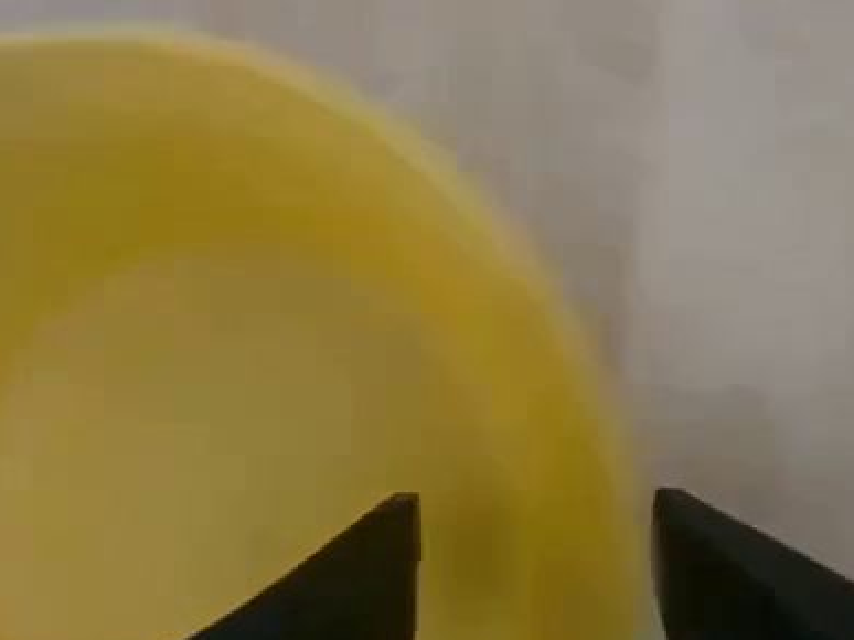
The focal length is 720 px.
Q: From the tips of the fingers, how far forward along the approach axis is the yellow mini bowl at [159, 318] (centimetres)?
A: roughly 1.9 cm
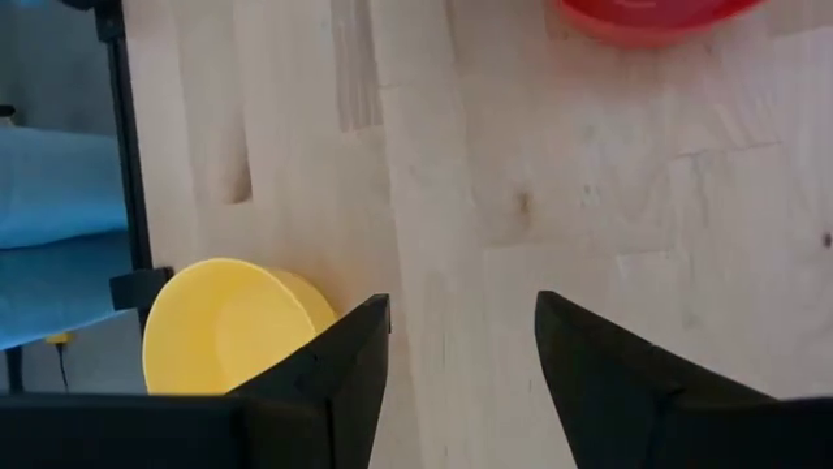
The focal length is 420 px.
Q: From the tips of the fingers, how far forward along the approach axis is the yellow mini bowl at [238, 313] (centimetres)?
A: roughly 14.4 cm
